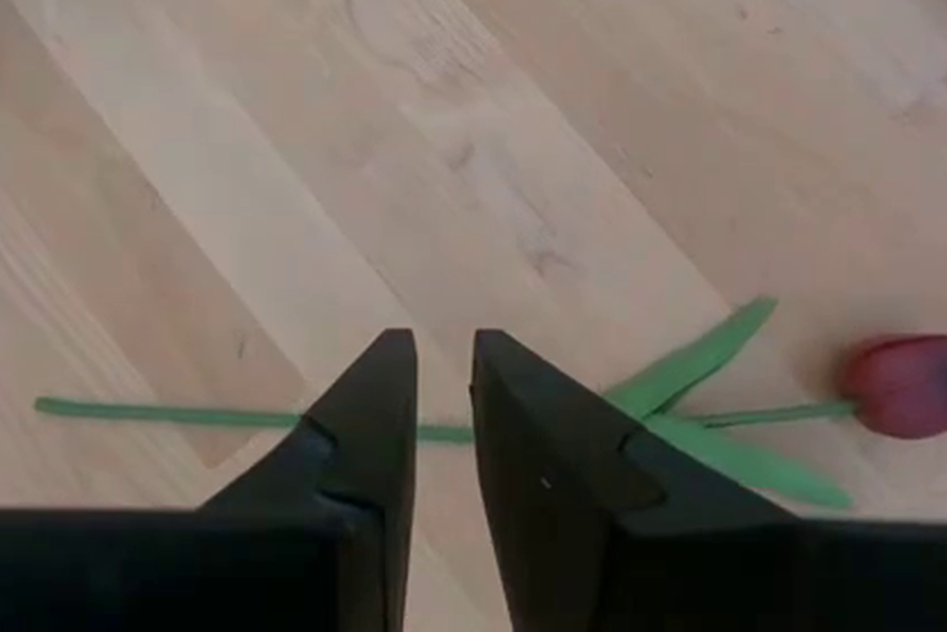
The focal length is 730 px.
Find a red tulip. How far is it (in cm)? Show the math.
Location: (920, 381)
Opposite edges: (919, 334), (919, 438)
Apparent size = 438 - 334 = 104 px
Physical size ≈ 3.4 cm
Depth = focal length · physical size / apparent size = 730 · 3.4 / 104 = 23.9 cm
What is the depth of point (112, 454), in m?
0.275
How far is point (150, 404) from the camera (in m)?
0.276
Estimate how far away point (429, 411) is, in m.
0.271
